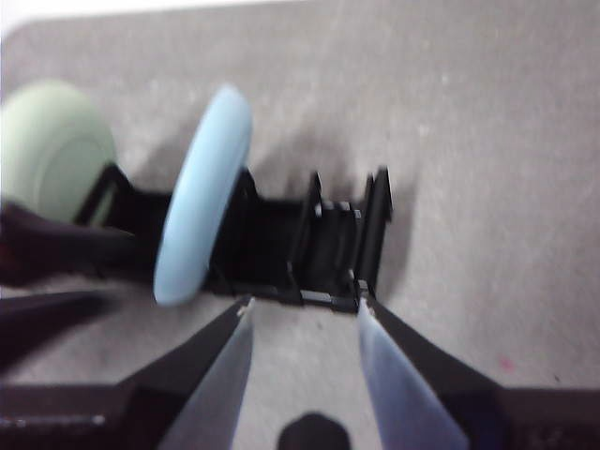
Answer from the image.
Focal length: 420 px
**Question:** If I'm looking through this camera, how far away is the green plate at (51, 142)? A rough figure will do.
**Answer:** 40 centimetres.

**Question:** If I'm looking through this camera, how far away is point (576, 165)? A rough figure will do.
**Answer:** 42 centimetres.

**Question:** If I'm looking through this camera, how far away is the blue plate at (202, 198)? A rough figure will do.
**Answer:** 29 centimetres.

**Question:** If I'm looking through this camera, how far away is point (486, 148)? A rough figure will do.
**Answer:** 45 centimetres.

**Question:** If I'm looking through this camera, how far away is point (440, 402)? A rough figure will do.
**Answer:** 7 centimetres.

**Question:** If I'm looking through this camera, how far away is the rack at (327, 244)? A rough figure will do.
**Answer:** 43 centimetres.

